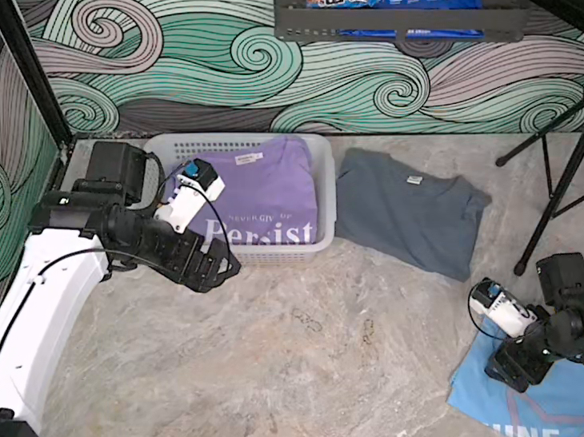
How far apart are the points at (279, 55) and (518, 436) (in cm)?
77.4
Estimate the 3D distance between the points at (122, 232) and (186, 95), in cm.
67.7
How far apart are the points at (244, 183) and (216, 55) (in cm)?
25.6
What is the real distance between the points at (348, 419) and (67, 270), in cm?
52.0
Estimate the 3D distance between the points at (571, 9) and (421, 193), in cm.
43.8
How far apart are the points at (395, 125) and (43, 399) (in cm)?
94.0
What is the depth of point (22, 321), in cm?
46.7
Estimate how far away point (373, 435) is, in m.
0.846
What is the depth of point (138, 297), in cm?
98.5
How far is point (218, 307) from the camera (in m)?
0.980
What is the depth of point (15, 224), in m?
1.094
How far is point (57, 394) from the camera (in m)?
0.882
